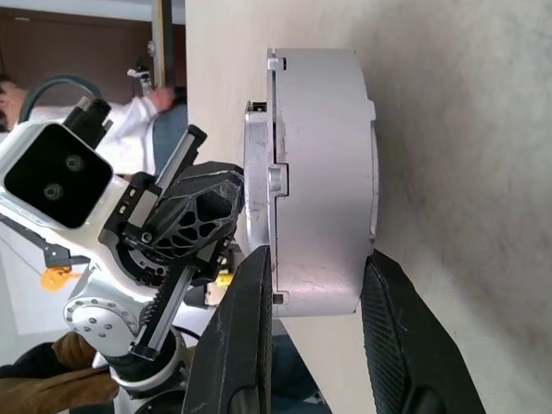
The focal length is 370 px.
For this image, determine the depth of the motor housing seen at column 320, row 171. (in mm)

80 mm

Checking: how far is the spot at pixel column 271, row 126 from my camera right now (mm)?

83 mm

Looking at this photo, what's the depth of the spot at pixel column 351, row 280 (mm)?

89 mm

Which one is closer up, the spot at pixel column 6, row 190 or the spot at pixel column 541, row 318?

the spot at pixel column 541, row 318

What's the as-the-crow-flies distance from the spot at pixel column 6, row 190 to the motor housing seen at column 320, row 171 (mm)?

145 mm

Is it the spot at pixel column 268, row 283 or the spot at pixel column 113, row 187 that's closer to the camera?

the spot at pixel column 268, row 283

